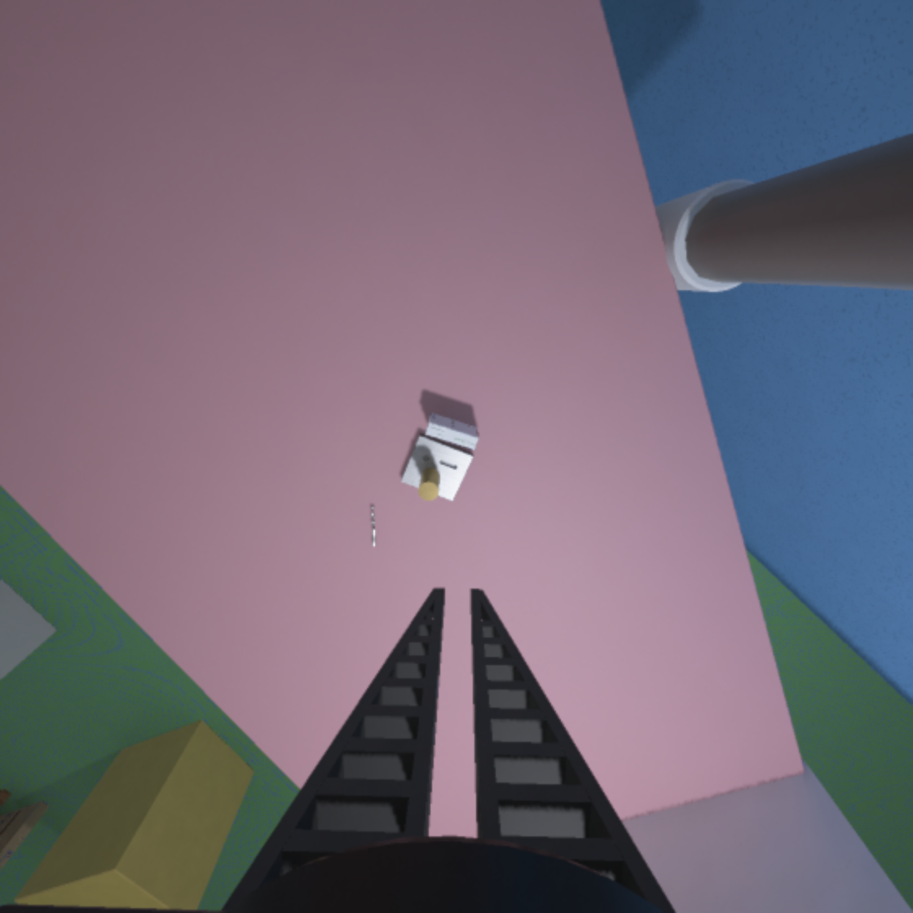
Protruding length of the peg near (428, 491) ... 1.5 inches
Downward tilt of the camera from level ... 67°
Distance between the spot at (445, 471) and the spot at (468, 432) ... 2.4 inches
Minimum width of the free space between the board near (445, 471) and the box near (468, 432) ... 0.5 inches
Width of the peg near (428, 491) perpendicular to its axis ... 0.9 inches
